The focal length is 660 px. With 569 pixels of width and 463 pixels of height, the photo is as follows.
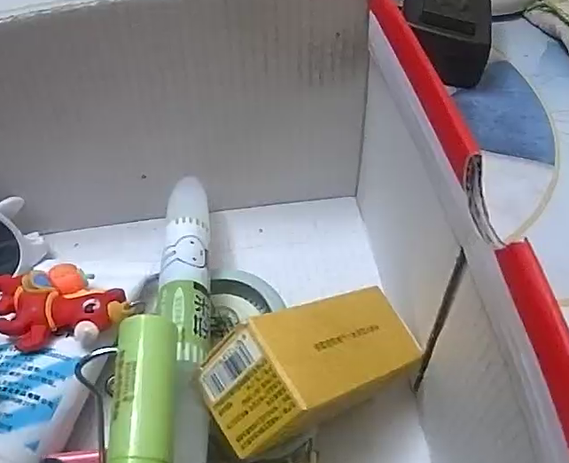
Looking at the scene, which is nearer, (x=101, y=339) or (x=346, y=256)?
(x=101, y=339)

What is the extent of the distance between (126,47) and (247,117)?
0.057 meters

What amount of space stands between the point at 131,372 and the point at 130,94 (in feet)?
0.391

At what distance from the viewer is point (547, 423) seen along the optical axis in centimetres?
13.3

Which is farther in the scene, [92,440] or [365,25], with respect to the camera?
[365,25]

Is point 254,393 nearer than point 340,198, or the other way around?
point 254,393

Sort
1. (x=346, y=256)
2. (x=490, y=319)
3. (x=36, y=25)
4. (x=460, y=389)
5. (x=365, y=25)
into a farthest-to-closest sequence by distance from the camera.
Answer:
(x=346, y=256) → (x=365, y=25) → (x=36, y=25) → (x=460, y=389) → (x=490, y=319)

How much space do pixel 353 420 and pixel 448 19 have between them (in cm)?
22.9

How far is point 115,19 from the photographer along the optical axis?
22.0cm

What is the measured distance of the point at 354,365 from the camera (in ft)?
0.625

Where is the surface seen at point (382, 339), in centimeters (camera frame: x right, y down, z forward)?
(3.2, 3.3, 20.8)

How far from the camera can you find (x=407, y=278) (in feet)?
0.773

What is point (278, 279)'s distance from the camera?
0.893 ft

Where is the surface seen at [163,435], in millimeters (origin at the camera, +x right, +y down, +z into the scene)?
(-30, 52, 160)

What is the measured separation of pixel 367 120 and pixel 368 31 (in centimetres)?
4.0

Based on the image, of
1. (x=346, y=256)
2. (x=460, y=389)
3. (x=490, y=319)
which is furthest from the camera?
(x=346, y=256)

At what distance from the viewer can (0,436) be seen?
188mm

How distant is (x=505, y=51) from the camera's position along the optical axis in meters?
0.398

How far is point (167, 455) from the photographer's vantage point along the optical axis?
15.8 cm

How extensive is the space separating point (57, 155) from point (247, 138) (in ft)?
0.255

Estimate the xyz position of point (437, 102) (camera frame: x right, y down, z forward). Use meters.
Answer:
(0.045, -0.037, 0.185)

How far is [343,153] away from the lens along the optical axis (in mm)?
283

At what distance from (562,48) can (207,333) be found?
0.330 metres
